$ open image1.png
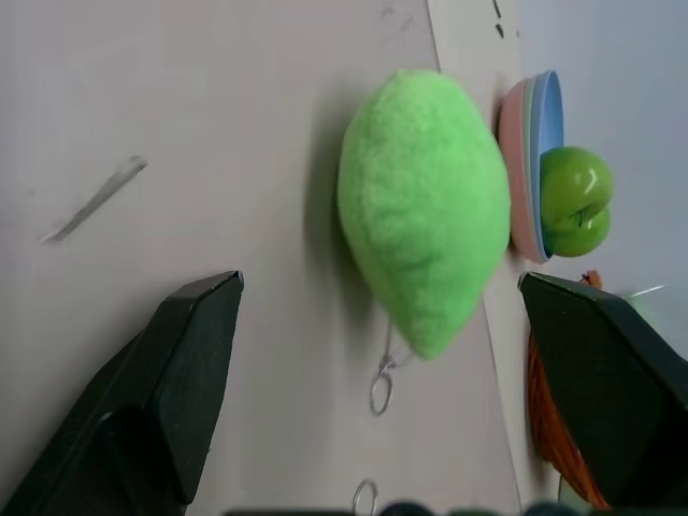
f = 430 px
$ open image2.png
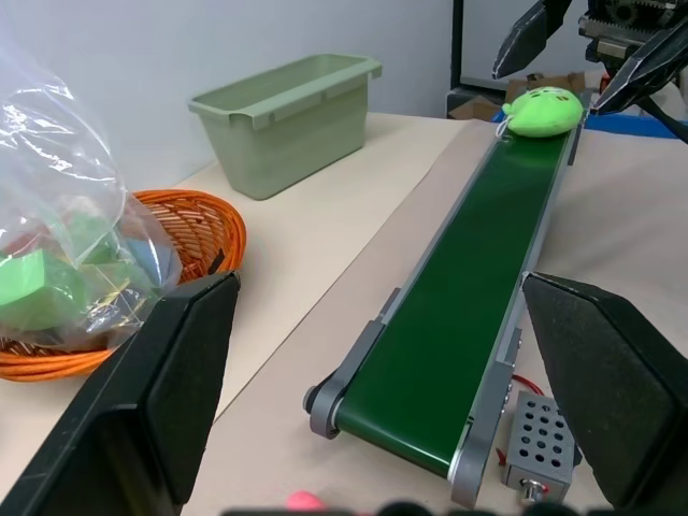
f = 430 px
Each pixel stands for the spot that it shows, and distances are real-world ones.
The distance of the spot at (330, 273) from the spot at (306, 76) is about 41.4 cm.
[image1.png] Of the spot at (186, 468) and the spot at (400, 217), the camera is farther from the spot at (400, 217).
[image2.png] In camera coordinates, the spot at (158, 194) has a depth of 46.8 cm.
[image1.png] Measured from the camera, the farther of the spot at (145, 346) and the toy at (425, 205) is the toy at (425, 205).
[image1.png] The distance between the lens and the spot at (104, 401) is 5.8 cm.
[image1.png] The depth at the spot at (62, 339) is 7.7 cm.
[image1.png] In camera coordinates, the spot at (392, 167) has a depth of 11.8 cm.
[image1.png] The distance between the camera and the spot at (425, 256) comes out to 12.4 cm.
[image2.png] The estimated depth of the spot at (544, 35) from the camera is 26.1 cm.
